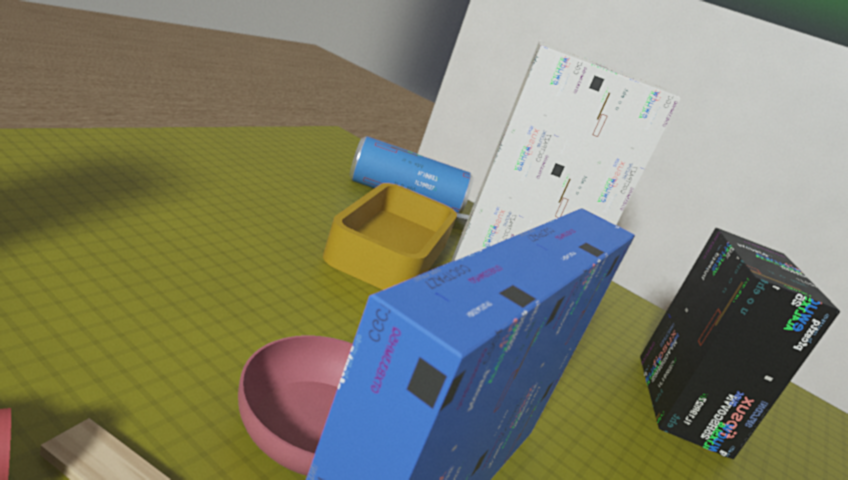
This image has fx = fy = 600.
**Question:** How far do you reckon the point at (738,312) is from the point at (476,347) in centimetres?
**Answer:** 29.8

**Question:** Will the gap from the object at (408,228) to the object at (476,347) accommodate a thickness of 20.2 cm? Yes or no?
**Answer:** no

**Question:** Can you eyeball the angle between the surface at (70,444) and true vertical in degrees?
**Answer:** 90

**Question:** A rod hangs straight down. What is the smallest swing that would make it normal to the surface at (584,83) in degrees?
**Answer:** 90

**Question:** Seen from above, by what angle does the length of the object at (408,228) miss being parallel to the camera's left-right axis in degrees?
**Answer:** 74

